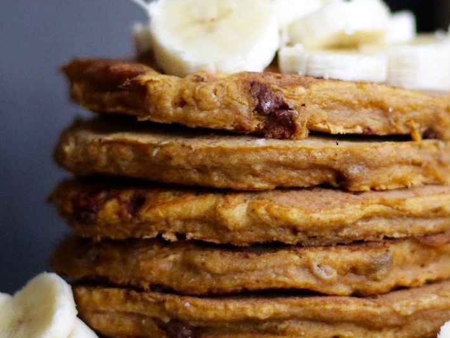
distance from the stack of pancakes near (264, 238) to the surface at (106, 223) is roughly 0.041 m
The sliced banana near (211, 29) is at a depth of 0.442 m.
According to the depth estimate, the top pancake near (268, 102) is 0.422 m from the camera.
